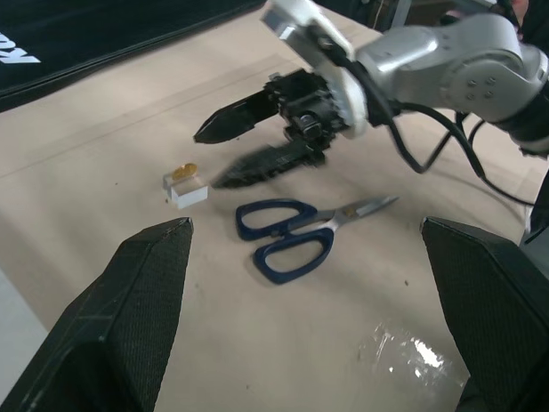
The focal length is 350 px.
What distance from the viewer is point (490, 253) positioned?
7.0 centimetres

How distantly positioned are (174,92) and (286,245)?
0.854 feet

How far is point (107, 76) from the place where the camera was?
0.440 metres

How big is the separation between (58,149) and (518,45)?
39.7cm

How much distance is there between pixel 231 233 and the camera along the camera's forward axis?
0.303 m

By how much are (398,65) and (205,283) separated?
21.5 cm

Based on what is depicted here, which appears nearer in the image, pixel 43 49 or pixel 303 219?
pixel 303 219

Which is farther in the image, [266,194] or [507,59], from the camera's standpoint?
[266,194]

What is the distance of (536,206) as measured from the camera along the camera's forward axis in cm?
39.6

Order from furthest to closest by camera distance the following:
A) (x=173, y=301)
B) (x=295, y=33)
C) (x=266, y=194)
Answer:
(x=266, y=194) → (x=295, y=33) → (x=173, y=301)

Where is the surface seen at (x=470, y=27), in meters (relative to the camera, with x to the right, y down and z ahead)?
(0.140, -0.128, 0.247)

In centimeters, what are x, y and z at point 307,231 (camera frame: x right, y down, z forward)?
(2.9, 2.3, 31.2)

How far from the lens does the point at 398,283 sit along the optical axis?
29.4 centimetres

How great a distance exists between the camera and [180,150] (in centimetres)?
36.3

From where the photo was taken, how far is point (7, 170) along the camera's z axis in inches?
12.25

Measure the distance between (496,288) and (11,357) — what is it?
0.254m

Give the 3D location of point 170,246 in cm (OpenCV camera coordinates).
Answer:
(-2.5, 1.0, 8.4)

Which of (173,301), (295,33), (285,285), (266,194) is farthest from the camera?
(266,194)

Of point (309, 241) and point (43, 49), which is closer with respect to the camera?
point (309, 241)

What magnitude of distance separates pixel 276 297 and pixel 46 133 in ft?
0.941

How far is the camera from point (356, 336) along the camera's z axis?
0.255 metres

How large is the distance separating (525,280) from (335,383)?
19.7cm

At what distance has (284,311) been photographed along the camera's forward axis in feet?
0.854
